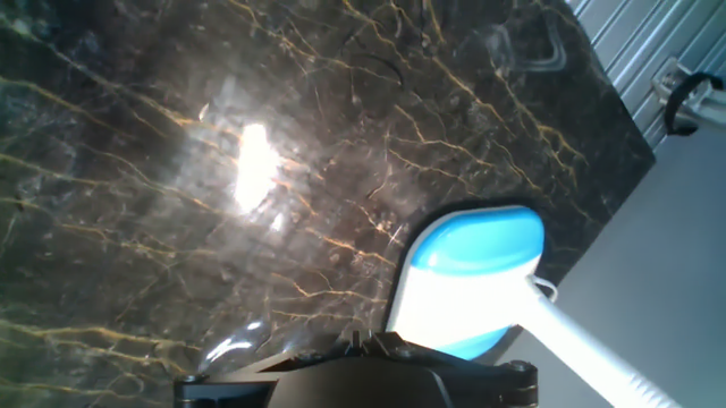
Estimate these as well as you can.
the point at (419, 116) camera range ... 360 mm
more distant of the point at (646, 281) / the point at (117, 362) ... The point at (646, 281)
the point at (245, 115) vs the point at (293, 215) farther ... The point at (293, 215)
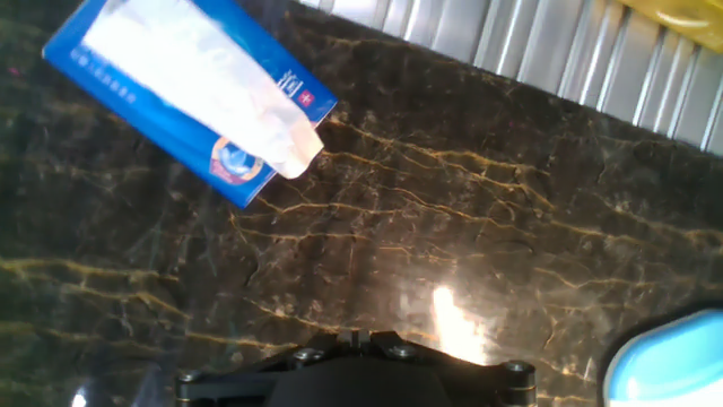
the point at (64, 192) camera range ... 293 mm
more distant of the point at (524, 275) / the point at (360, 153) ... The point at (524, 275)
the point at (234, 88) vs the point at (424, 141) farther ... The point at (424, 141)
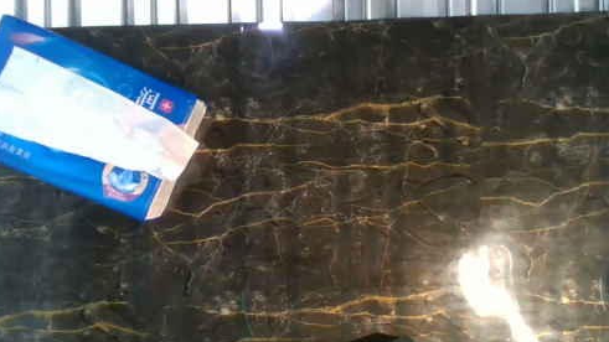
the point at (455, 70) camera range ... 425 mm
